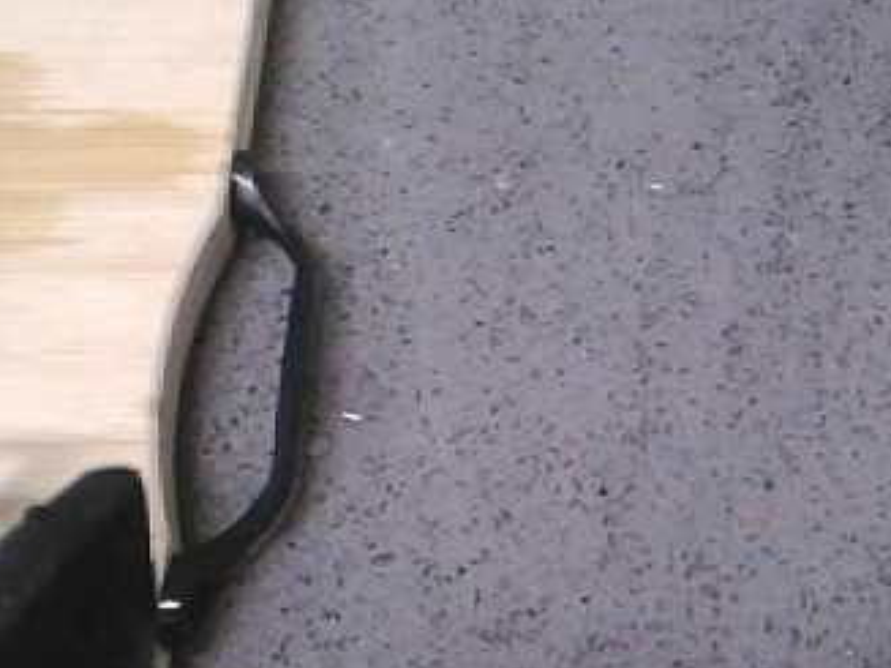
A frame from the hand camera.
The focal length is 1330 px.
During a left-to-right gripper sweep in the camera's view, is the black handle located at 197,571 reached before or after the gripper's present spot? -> before
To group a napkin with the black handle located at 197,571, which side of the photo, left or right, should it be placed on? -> left
